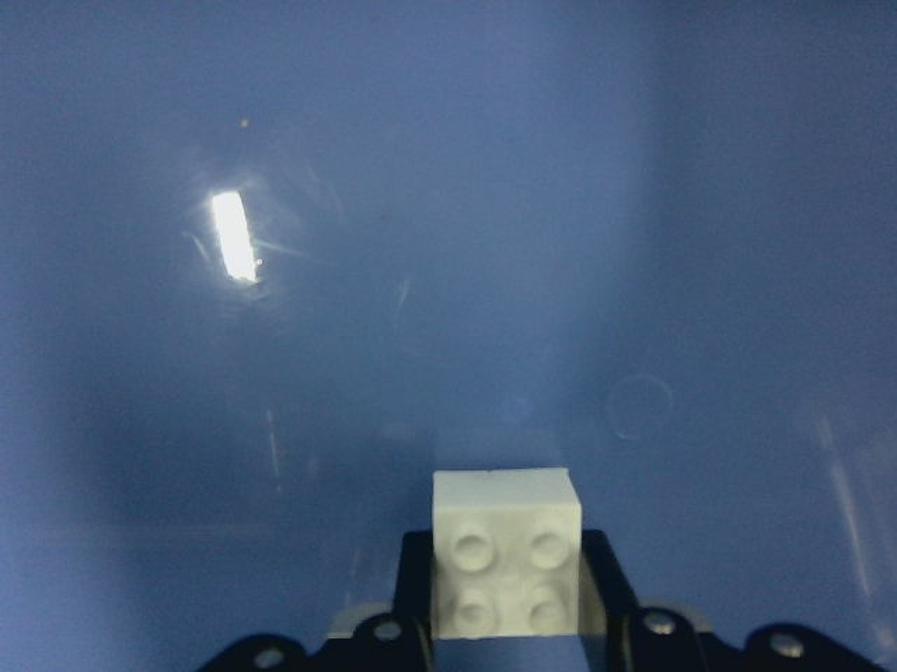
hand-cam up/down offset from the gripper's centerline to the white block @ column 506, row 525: up by 0.019 metres
